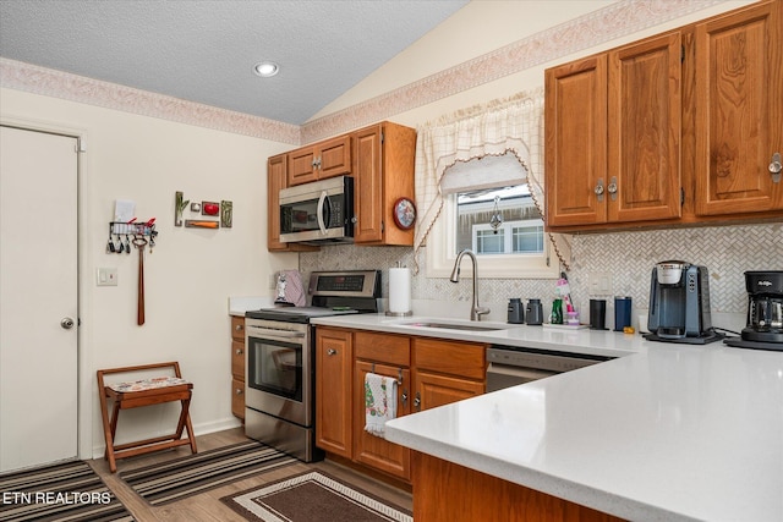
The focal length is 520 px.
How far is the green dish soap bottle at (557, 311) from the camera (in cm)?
264.6
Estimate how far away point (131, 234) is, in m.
3.498
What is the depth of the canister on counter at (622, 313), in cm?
241.6
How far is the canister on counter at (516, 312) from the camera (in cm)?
281.2
